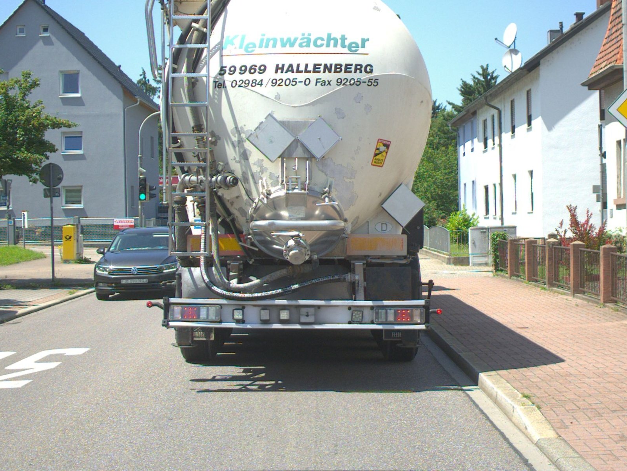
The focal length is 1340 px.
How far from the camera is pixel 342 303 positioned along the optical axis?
39.4ft

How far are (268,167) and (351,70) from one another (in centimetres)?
110

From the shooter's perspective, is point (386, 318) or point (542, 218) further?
point (542, 218)

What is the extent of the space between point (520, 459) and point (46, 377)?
20.6 ft

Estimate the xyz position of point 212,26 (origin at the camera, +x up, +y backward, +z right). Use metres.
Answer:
(1.82, -11.78, -0.89)

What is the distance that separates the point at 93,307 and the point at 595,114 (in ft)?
70.8

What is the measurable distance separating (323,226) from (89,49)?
58.3 m

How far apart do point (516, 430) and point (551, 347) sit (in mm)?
4753

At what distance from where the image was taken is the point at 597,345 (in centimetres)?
1443

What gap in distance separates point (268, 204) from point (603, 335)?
5.54m

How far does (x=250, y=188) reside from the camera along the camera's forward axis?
11746 millimetres

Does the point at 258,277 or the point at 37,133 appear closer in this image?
the point at 258,277

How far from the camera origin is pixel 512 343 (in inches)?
596

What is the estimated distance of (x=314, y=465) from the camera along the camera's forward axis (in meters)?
8.41

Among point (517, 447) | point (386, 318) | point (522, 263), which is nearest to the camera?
point (517, 447)

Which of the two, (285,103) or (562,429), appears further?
(285,103)

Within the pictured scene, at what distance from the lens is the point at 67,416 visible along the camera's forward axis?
10.6m

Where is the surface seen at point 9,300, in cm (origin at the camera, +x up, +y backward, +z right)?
(-128, -2672, -602)

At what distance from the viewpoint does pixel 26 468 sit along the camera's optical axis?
27.1 feet

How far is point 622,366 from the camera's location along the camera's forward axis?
12382 mm

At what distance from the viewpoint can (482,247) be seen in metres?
41.9

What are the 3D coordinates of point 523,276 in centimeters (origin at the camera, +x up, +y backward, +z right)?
(-85, -2834, 444)

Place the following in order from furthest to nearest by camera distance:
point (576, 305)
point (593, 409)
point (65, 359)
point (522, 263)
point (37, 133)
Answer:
point (37, 133) → point (522, 263) → point (576, 305) → point (65, 359) → point (593, 409)
